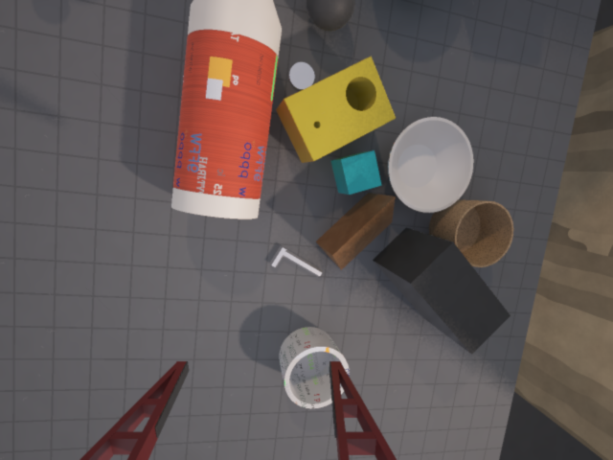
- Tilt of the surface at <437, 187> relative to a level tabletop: 47°
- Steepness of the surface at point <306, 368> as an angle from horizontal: 0°
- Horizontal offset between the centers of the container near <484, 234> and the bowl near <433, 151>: 7.7 cm
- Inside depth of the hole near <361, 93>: 4.0 cm
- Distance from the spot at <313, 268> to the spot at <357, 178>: 9.4 cm
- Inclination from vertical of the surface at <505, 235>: 2°
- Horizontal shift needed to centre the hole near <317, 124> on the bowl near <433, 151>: 11.6 cm
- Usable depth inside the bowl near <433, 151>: 2.6 cm
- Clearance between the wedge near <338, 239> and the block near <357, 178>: 0.8 cm
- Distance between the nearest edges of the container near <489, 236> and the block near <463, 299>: 0.8 cm
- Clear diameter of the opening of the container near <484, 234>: 5.8 cm
